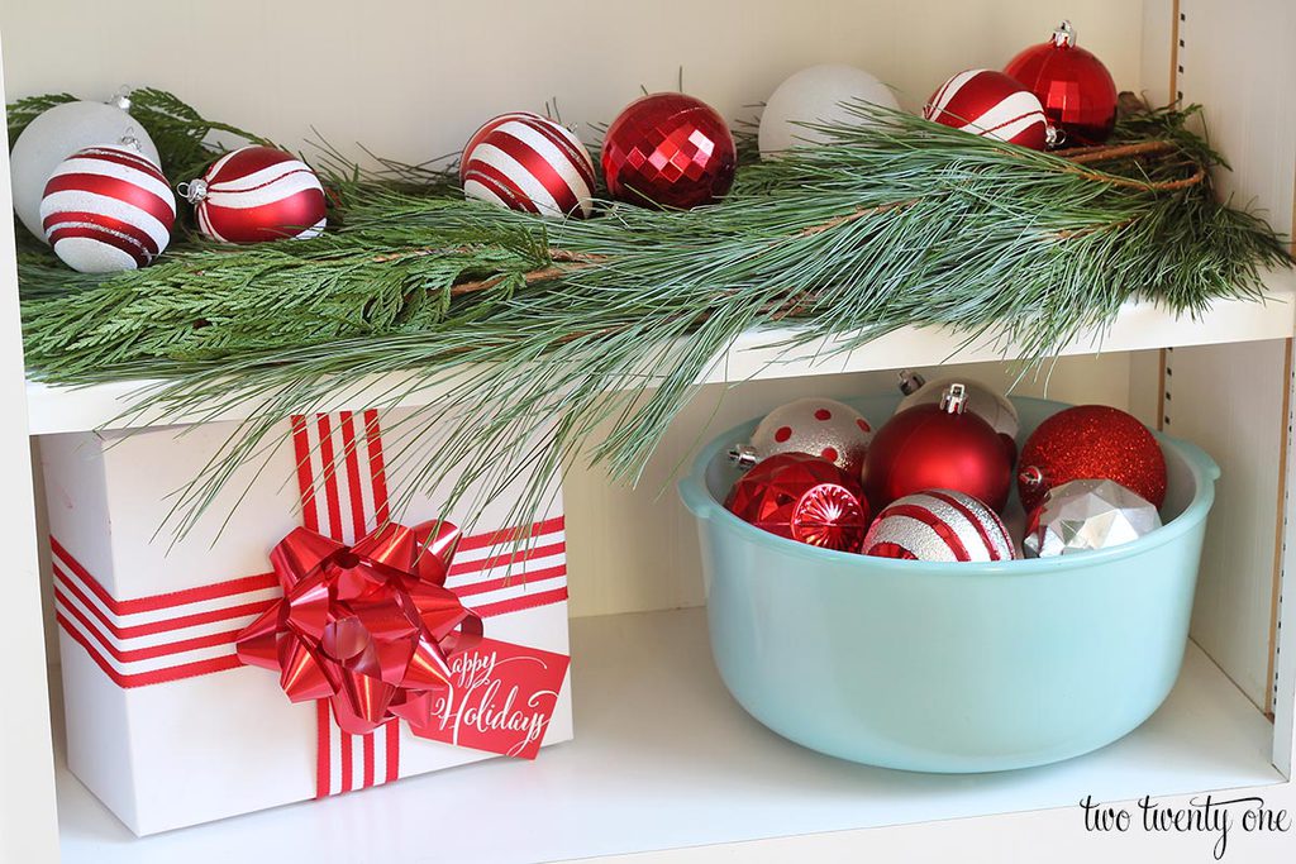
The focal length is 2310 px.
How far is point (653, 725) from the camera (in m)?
1.15
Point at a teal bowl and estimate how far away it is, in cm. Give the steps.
Location: (952, 630)
Edges: (710, 630), (1185, 630)
Apparent size = 1185 − 710 = 475 px
True size ≈ 21.8 cm
Depth = focal length × true size / apparent size = 2310 × 21.8 / 475 = 106.0 cm
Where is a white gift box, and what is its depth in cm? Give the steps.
Location: (209, 591)
Edges: (61, 623), (567, 610)
Apparent size = √((567 − 61)² + (623 − 610)²) = 506 px
True size ≈ 23.0 cm
Depth = focal length × true size / apparent size = 2310 × 23.0 / 506 = 105.0 cm
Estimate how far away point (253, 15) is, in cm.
114.3
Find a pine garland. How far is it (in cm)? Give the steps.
Location: (647, 287)
Edges: (39, 370), (1263, 224)
Apparent size = √((1263 − 39)² + (370 − 224)²) = 1233 px
True size ≈ 53.1 cm
Depth = focal length × true size / apparent size = 2310 × 53.1 / 1233 = 99.5 cm
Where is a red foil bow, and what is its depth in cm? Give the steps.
Location: (365, 624)
Edges: (239, 657), (457, 600)
Apparent size = √((457 − 239)² + (657 − 600)²) = 225 px
True size ≈ 10.2 cm
Depth = focal length × true size / apparent size = 2310 × 10.2 / 225 = 104.7 cm
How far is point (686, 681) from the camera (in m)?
1.19
